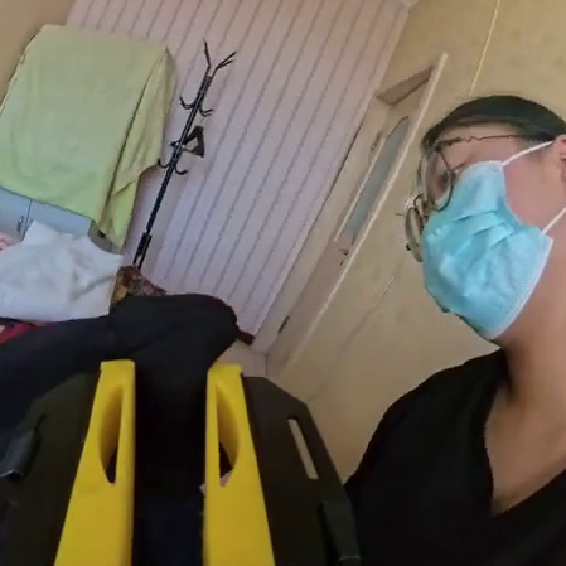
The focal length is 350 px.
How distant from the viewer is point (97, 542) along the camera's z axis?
49 millimetres

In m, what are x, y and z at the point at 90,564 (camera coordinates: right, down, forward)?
(-0.033, 0.051, 0.044)

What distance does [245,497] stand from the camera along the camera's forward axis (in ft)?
0.23

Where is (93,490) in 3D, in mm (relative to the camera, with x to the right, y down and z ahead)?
(-39, 44, 59)

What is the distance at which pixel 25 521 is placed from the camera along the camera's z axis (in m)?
0.05

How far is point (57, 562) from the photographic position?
42mm

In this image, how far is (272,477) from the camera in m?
0.07

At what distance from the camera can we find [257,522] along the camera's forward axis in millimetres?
64

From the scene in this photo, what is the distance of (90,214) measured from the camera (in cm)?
192.4

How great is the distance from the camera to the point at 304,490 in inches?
2.91

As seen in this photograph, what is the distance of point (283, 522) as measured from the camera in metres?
0.07

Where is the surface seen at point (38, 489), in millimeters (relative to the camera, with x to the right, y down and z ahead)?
(-51, 44, 55)
